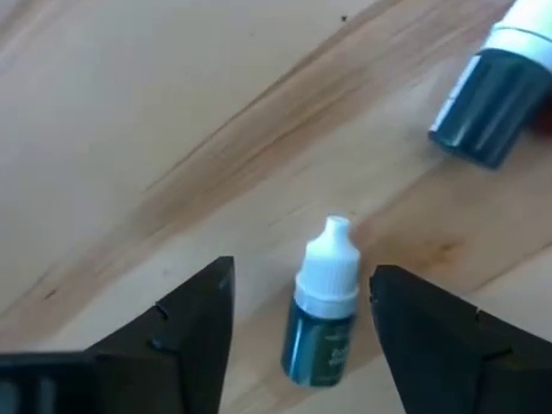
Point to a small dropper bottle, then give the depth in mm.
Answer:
(319, 312), 105 mm

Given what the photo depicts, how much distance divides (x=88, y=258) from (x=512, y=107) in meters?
0.124

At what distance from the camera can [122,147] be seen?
0.111m

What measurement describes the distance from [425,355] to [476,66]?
6.5 cm

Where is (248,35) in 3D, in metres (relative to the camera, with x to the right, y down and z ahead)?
(-0.007, -0.044, 0.100)

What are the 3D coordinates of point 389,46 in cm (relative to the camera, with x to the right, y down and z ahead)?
(2.9, -4.1, 10.0)

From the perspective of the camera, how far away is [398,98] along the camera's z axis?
103 millimetres

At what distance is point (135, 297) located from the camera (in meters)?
0.126

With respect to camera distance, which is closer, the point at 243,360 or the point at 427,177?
the point at 427,177

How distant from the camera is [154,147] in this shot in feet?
0.361

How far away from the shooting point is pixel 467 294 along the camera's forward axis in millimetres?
120

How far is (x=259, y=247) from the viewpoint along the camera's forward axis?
0.118 metres

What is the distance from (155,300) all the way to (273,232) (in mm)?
45

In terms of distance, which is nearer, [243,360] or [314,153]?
[314,153]

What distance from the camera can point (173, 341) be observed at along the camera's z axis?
60 mm

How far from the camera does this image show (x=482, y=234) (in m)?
0.114

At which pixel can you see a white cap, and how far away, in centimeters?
(540, 21), 8.3 centimeters

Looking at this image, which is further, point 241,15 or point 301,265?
point 301,265
